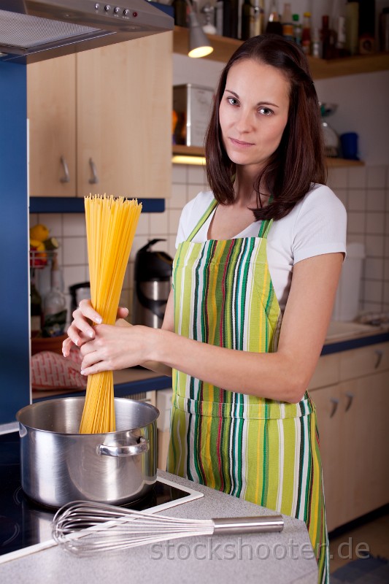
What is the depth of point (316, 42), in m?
3.178
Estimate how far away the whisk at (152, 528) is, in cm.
84.8
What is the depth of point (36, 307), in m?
2.299
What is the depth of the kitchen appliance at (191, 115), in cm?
266.2
